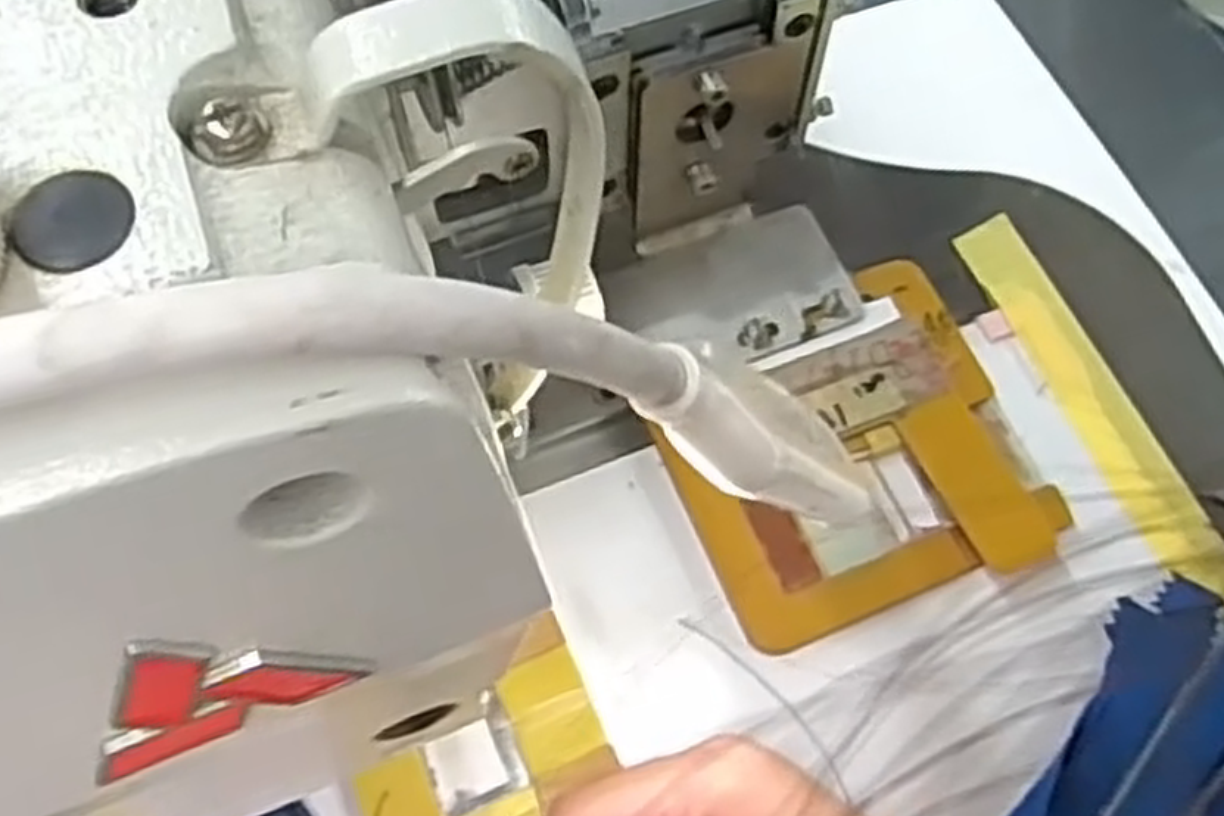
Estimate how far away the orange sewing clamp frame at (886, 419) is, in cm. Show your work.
Endpoints: (862, 271), (1039, 566)
Physical size ≈ 11.3 cm
Apparent size = sqrt((1039 - 862)^2 + (566 - 271)^2) = 344 px
Focal length ≈ 1180 px
Depth = focal length * physical size / apparent size = 1180 * 11.3 / 344 = 38.8 cm
